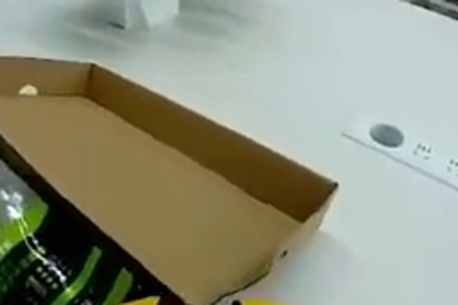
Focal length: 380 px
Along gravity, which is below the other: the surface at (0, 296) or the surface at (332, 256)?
the surface at (332, 256)
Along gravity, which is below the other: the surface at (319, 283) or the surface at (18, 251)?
the surface at (319, 283)
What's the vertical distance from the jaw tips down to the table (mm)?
117 millimetres
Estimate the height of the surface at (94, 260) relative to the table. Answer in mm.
80 millimetres
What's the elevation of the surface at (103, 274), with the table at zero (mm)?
80 millimetres
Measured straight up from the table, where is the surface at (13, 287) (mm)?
68 millimetres
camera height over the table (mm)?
240 millimetres
